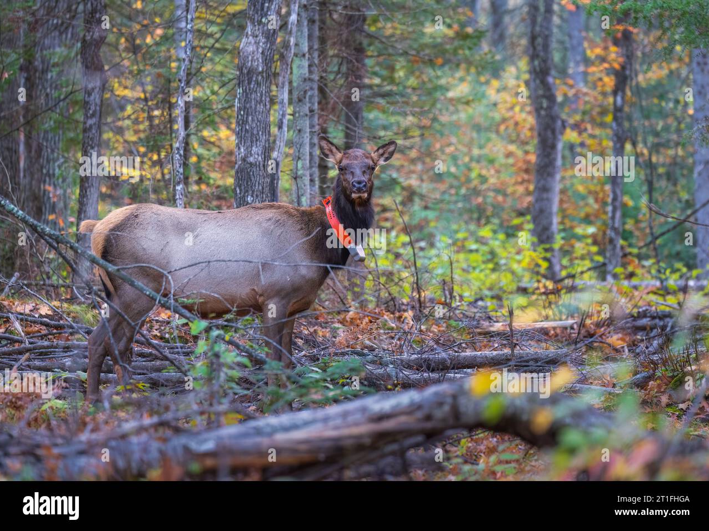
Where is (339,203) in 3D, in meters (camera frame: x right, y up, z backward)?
(-0.18, 0.75, -8.77)

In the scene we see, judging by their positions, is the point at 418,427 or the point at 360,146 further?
the point at 360,146

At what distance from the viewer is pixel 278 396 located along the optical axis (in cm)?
546

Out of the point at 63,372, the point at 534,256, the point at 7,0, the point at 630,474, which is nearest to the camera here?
the point at 630,474

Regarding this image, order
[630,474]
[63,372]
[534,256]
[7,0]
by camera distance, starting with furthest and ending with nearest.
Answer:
[534,256] → [7,0] → [63,372] → [630,474]

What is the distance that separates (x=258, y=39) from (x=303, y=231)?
9.76 ft

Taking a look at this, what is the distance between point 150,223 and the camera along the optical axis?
805 cm

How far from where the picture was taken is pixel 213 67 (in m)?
13.9

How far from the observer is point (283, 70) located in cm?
1079

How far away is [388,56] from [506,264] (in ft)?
22.4

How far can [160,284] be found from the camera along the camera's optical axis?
26.0 ft

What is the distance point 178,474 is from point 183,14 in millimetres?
9534

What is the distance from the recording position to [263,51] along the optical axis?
9.78 metres

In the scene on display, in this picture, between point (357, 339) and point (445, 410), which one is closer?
point (445, 410)

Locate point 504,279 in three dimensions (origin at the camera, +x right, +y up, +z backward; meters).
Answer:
(3.45, -0.33, -16.85)

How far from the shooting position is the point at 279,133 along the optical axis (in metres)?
10.7

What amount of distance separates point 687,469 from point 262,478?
7.57 feet

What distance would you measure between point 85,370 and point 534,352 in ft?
16.6

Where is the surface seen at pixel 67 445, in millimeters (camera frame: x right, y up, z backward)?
(-1575, -988, -4015)

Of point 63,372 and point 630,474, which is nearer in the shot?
point 630,474

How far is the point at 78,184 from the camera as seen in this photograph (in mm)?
15365

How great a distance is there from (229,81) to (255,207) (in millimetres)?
4109

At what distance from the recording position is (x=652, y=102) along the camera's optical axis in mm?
25523
